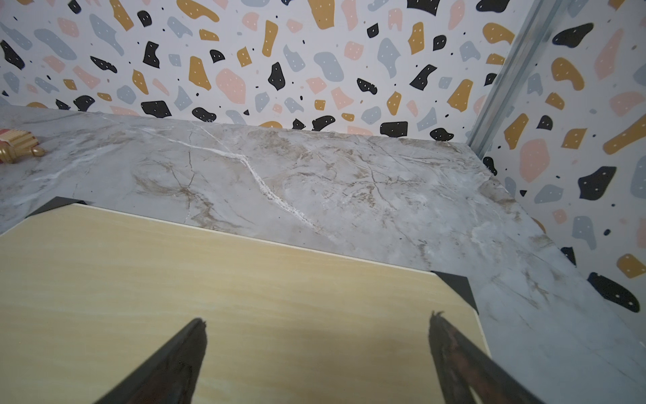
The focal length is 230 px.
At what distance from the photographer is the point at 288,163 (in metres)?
0.361

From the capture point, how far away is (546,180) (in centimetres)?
33.5

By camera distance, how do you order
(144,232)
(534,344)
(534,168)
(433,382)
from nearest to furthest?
(433,382), (534,344), (144,232), (534,168)

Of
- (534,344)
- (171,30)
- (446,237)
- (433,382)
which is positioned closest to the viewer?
(433,382)

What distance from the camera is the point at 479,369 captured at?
6.8cm

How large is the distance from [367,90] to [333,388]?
1.406 ft

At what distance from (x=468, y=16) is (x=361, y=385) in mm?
488

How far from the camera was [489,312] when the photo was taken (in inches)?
7.99

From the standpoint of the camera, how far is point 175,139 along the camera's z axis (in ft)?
1.290

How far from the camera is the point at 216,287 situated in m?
0.198

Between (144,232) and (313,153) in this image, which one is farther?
(313,153)

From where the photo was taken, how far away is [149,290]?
0.630 ft

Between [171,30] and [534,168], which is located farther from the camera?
[171,30]

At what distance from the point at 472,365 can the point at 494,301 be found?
0.187 m

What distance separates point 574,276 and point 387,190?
0.684ft

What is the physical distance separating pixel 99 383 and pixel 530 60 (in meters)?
0.620

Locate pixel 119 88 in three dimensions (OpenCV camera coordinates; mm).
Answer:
(-398, -209, 454)

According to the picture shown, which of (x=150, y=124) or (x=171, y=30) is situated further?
(x=150, y=124)

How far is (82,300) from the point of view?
0.601 ft

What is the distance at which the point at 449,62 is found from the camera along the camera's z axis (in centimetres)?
39.8

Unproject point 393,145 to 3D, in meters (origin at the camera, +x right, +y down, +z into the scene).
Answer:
(0.142, -0.096, 0.426)

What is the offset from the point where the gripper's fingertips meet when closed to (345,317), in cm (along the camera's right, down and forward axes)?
(2.2, 3.9, 9.1)

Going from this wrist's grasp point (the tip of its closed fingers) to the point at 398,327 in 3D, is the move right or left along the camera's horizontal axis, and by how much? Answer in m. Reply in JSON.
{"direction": "right", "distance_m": 0.065}

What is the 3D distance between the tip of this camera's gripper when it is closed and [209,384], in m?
0.110

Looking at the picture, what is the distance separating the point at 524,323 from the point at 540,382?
0.140ft

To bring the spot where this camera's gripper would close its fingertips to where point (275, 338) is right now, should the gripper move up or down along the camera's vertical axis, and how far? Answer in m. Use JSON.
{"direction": "down", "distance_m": 0.047}

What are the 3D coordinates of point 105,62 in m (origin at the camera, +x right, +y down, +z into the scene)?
(-0.403, -0.243, 0.428)
